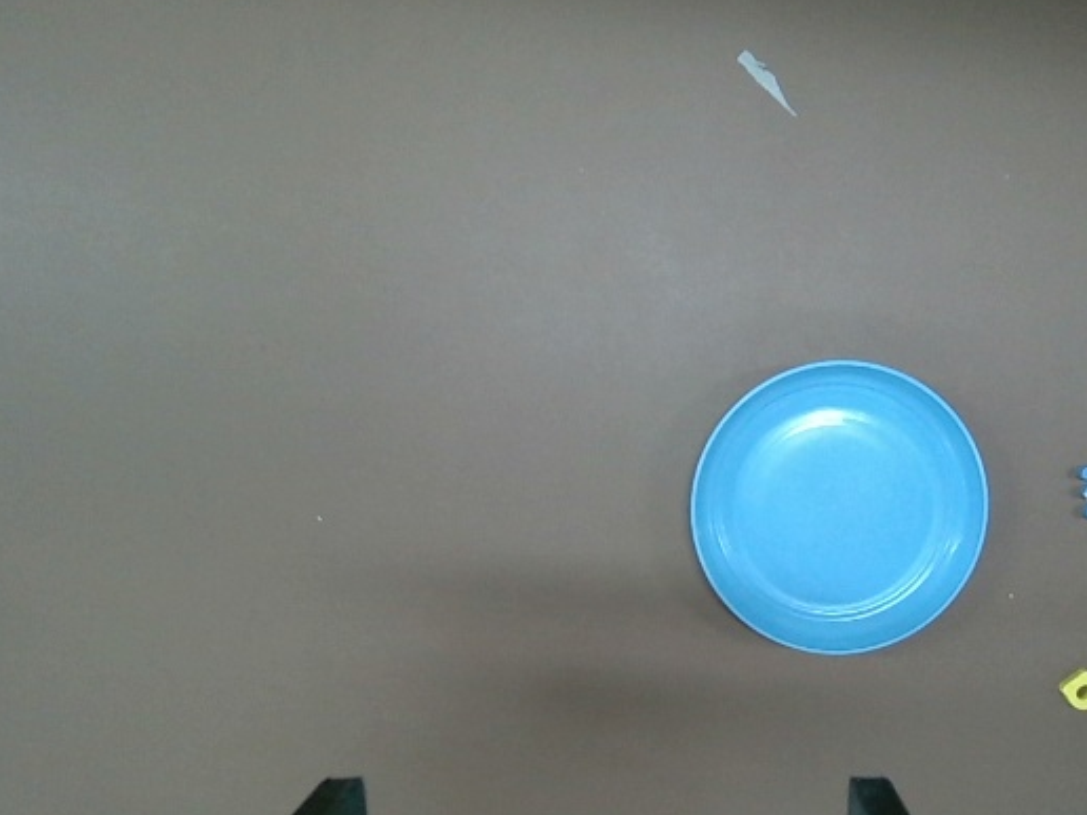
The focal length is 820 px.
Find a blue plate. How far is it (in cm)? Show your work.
Location: (839, 487)
Edge pixels: (734, 612), (944, 402)
Size in the image = sqrt((944 - 734)^2 + (612 - 402)^2) = 297 px
Real size ≈ 19.7 cm
Distance from the camera = focal length * real size / size in the image = 820 * 19.7 / 297 = 54.4 cm
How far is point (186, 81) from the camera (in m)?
0.546
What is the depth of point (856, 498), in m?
0.559
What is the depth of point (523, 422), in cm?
56.5
